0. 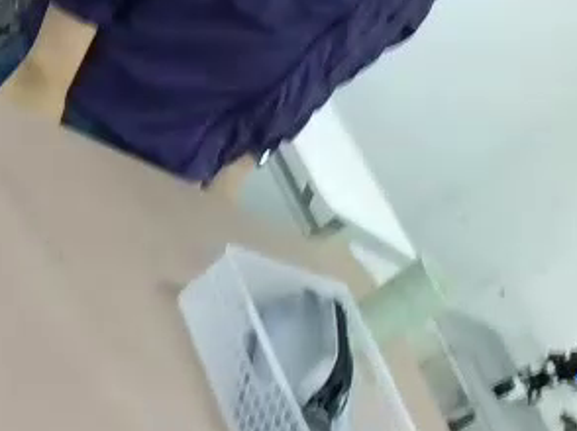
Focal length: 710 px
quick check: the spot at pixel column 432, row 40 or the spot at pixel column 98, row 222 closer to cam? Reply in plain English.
Of the spot at pixel column 432, row 40 and the spot at pixel column 98, row 222, the camera is closer to the spot at pixel column 98, row 222.
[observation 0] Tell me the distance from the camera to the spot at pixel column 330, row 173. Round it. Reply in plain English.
The distance from the camera to the spot at pixel column 330, row 173 is 1.7 m.
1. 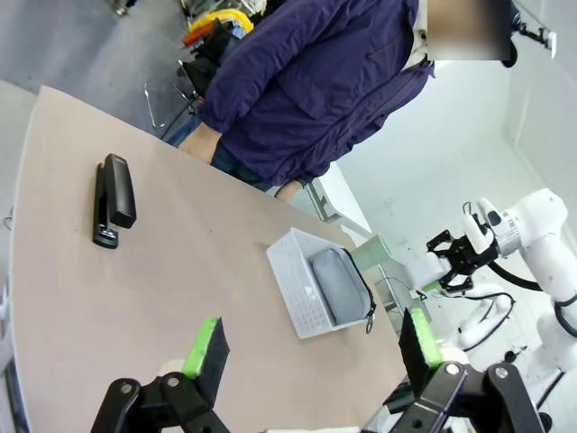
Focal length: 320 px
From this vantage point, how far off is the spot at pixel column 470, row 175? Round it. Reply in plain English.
The spot at pixel column 470, row 175 sits 3.4 m from the camera.
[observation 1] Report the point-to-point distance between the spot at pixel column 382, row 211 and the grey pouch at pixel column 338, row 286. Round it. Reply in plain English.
The distance from the spot at pixel column 382, row 211 to the grey pouch at pixel column 338, row 286 is 3.3 m.
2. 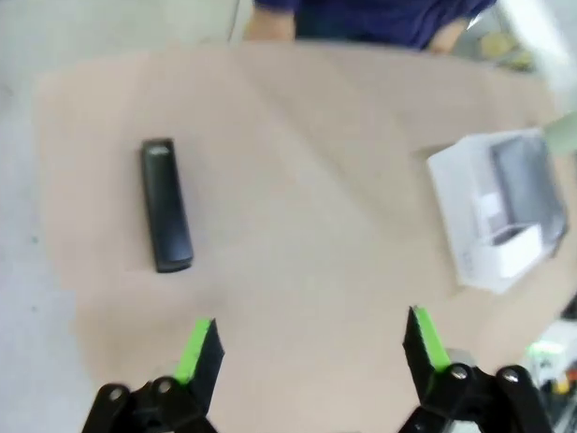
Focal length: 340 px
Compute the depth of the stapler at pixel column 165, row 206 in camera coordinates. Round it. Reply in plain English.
From the lens, the stapler at pixel column 165, row 206 is about 0.3 m away.
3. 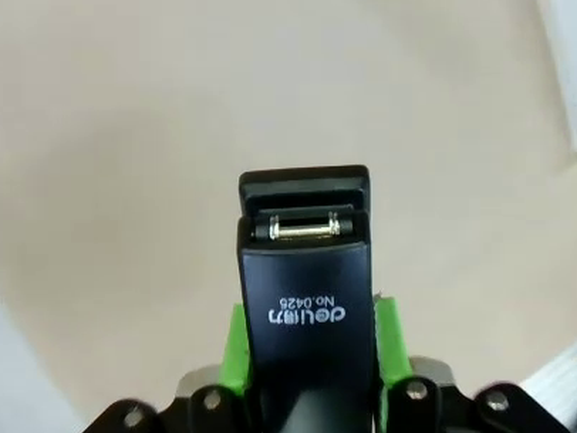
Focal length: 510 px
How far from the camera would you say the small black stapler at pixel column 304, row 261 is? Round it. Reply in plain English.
The estimated depth of the small black stapler at pixel column 304, row 261 from the camera is 0.1 m.
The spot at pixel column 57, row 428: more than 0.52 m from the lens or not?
Yes
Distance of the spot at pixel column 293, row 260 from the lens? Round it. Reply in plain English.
The range from the camera to the spot at pixel column 293, row 260 is 0.1 m.
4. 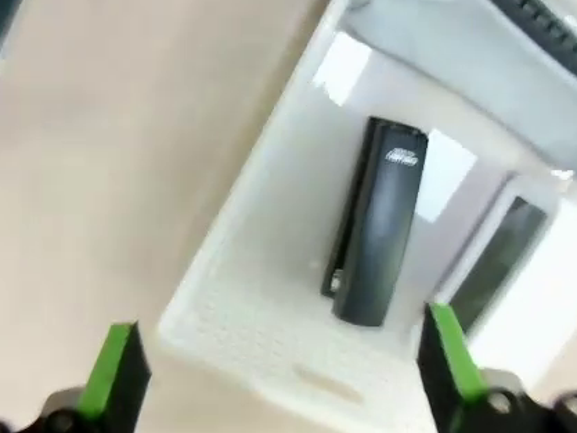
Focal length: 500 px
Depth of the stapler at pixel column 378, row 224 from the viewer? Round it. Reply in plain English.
The stapler at pixel column 378, row 224 appears at a camera distance of 0.3 m.
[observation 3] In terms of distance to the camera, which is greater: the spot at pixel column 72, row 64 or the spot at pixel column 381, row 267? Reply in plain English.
Between the spot at pixel column 72, row 64 and the spot at pixel column 381, row 267, the one lying at greater depth is the spot at pixel column 381, row 267.
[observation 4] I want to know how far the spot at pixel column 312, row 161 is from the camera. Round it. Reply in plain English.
From the lens, the spot at pixel column 312, row 161 is about 0.3 m away.
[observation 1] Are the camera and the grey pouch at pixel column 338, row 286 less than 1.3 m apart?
Yes
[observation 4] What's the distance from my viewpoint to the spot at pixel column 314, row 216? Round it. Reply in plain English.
The spot at pixel column 314, row 216 appears at a camera distance of 0.3 m.
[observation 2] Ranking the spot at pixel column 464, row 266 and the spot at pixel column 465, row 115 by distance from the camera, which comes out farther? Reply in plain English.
Comparing the spot at pixel column 465, row 115 and the spot at pixel column 464, row 266, the more distant object is the spot at pixel column 465, row 115.
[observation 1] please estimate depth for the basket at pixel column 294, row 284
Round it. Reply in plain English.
The estimated depth of the basket at pixel column 294, row 284 from the camera is 0.6 m.
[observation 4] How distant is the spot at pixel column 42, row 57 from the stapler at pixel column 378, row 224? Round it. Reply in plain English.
Going straight from the stapler at pixel column 378, row 224 to the spot at pixel column 42, row 57 covers 0.2 m.
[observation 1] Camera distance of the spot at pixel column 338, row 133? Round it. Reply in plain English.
The camera's distance to the spot at pixel column 338, row 133 comes out to 0.8 m.
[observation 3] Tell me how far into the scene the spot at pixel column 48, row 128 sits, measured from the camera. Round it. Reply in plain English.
The spot at pixel column 48, row 128 lies at roughly 0.3 m from the camera.
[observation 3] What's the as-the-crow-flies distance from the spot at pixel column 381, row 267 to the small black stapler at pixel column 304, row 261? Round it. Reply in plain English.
distance from the spot at pixel column 381, row 267 to the small black stapler at pixel column 304, row 261 is roughly 0.3 m
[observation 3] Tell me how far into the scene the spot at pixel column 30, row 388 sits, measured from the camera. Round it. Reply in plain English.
The z-distance from the camera to the spot at pixel column 30, row 388 is 1.2 m.
